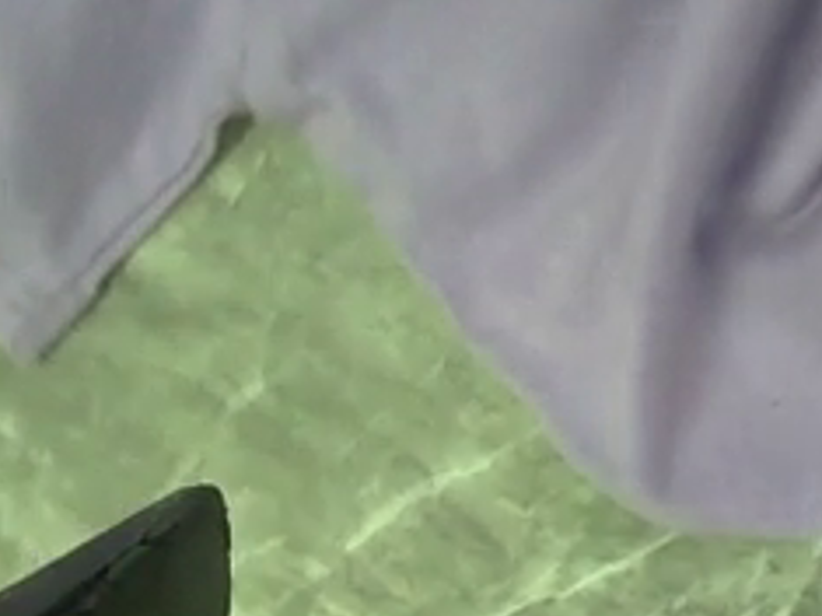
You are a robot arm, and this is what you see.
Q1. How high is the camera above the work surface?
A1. 222 millimeters

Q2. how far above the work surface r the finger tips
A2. 94 millimeters

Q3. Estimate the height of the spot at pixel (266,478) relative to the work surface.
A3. 0 millimeters

